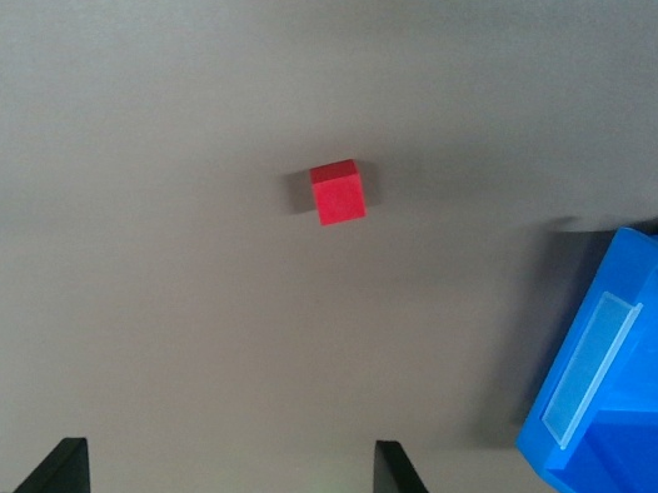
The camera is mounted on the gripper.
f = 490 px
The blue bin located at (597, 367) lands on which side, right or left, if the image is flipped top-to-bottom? right
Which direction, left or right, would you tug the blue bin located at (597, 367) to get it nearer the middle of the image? left
